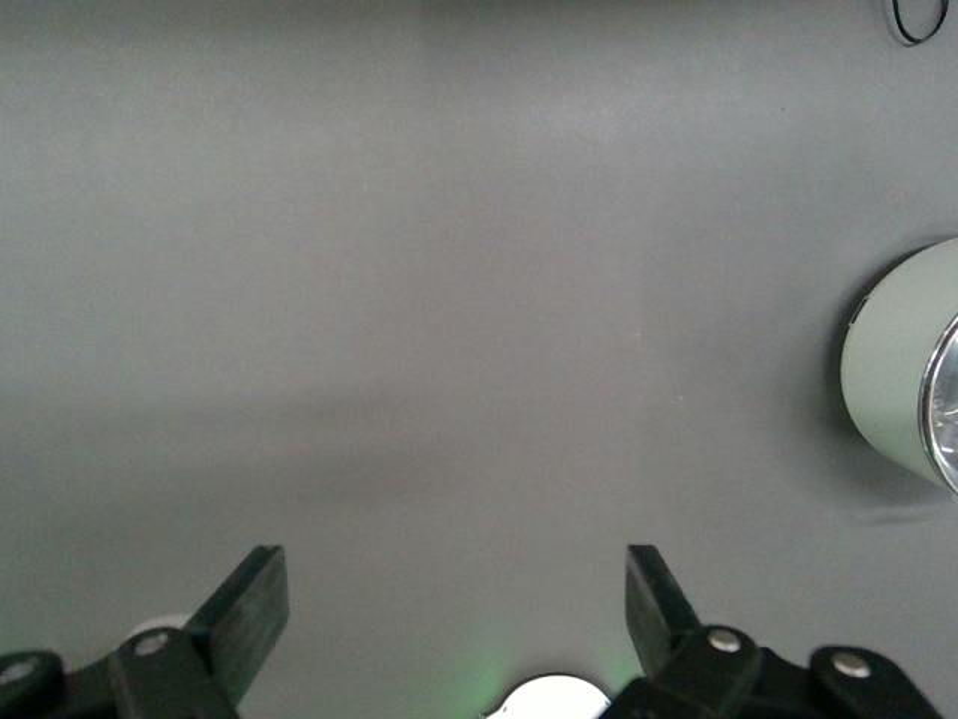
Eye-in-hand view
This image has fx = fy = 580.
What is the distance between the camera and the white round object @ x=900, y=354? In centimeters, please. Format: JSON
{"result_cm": 50.3}
